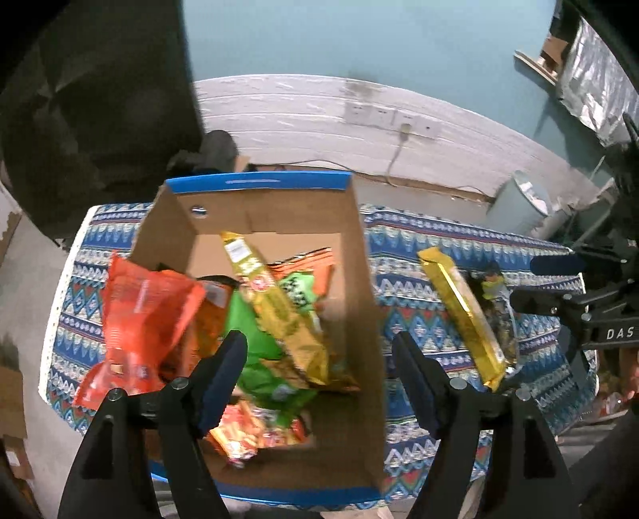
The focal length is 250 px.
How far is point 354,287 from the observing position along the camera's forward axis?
9.89 inches

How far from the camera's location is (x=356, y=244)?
24.4cm

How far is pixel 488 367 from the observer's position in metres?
0.253

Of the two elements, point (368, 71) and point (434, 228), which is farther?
point (368, 71)

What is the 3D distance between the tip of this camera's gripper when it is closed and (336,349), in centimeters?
15.4

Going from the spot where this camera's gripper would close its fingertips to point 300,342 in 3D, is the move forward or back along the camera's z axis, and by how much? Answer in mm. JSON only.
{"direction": "forward", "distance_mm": 66}

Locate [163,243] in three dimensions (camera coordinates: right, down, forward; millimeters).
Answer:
(-182, -30, 249)

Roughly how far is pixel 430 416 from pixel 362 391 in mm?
154

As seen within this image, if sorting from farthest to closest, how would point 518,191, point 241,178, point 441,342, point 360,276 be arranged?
point 518,191 > point 441,342 > point 241,178 > point 360,276

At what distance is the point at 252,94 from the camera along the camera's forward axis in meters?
0.629

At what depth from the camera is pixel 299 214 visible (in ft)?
1.007

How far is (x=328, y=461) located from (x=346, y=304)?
0.191 meters

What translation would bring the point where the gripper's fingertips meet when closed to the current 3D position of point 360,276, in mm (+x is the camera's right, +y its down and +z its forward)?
(41, -27, 98)

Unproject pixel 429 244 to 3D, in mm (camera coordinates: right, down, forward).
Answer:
(172, -36, 347)

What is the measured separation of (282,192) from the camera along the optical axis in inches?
10.76

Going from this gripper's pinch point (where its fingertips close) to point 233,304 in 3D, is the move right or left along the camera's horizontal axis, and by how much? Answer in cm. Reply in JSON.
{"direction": "left", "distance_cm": 7.9}

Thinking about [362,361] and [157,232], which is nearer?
[362,361]

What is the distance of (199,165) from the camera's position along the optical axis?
0.643 meters

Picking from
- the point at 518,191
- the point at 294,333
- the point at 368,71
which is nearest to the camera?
the point at 294,333

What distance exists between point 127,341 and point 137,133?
0.553 meters

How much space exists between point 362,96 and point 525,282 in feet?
2.259

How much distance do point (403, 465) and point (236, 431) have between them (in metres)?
0.184

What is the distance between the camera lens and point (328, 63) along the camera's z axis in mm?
535

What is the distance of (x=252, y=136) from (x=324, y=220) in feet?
2.184

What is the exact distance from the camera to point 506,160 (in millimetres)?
734

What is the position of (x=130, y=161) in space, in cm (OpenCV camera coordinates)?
(-44.9, -25.8, 41.8)

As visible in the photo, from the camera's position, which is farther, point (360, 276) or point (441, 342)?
point (441, 342)
